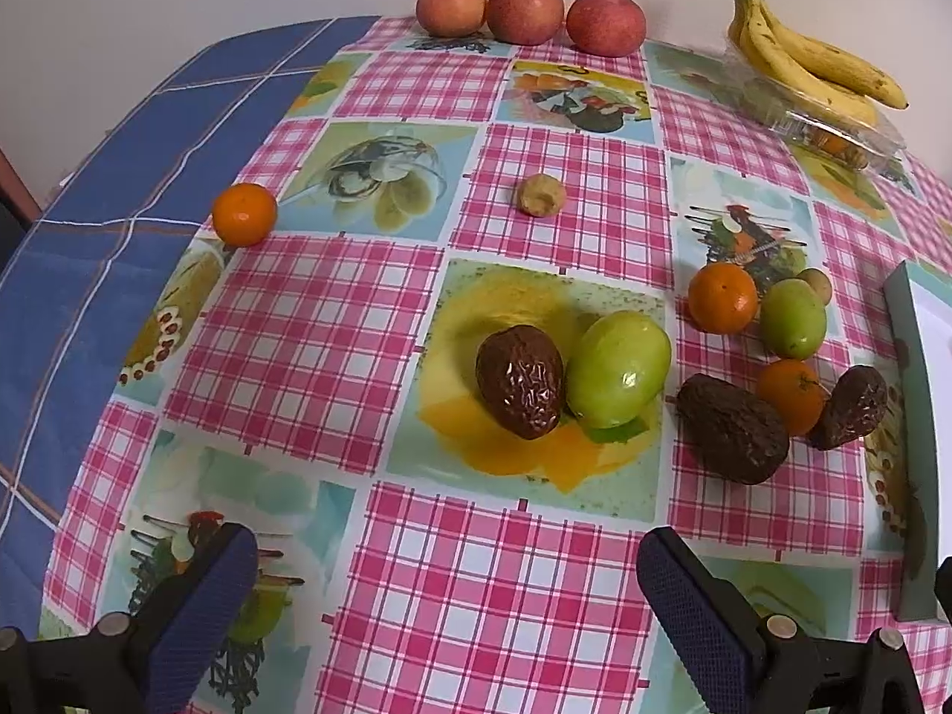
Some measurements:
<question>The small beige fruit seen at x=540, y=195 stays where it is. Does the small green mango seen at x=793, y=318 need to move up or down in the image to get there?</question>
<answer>up</answer>
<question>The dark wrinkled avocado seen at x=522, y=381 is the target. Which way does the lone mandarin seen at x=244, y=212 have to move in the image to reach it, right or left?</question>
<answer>right</answer>
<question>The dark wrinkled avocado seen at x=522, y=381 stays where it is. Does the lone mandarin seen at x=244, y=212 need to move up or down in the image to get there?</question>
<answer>down</answer>
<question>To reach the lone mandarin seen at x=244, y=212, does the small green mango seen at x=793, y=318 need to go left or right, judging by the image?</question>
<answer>left</answer>
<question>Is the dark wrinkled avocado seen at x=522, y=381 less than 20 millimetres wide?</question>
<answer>No</answer>
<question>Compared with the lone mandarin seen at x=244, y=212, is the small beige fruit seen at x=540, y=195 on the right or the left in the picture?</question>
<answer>right</answer>
